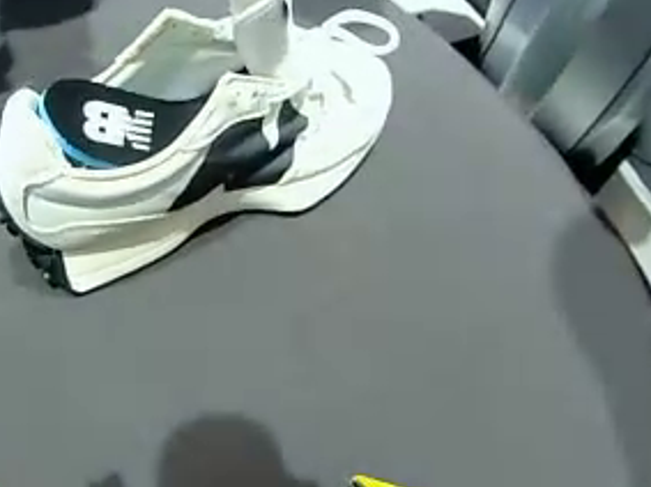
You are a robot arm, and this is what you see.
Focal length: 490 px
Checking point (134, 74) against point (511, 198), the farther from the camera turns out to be point (511, 198).
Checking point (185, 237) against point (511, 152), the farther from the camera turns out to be point (511, 152).
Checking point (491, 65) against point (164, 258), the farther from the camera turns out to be point (491, 65).
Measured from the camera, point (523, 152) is 445 millimetres away.
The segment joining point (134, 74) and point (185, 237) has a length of 108 millimetres.
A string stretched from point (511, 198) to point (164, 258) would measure 294 millimetres.
